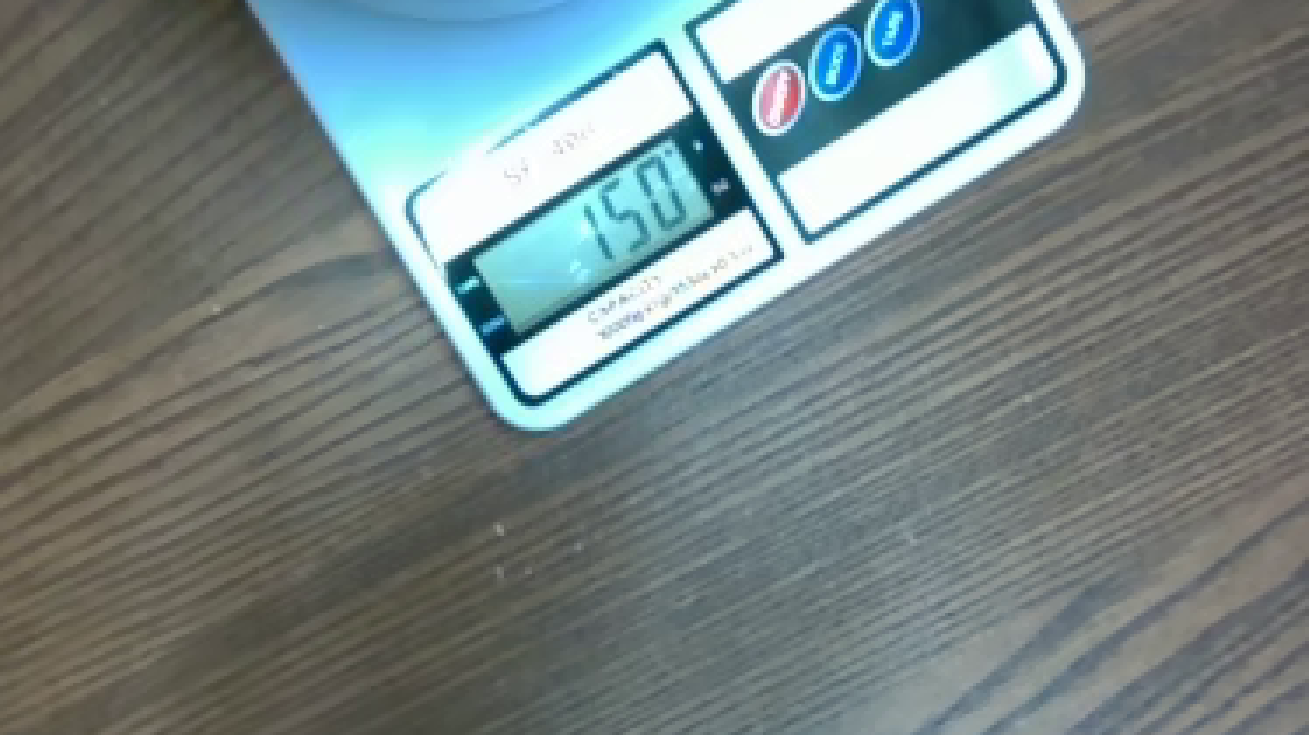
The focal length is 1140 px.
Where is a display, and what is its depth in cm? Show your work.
Position in the image: (610, 229)
Edge pixels: (496, 296), (694, 177)
Span in the image = sqrt((694 - 496)^2 + (296 - 177)^2) = 231 px
Real span ≈ 5.2 cm
Depth = focal length * real span / span in the image = 1140 * 5.2 / 231 = 25.7 cm
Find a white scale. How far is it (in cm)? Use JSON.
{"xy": [649, 110], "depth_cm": 25.1}
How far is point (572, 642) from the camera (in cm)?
27.8
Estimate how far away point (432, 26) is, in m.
0.249
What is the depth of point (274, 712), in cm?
28.3
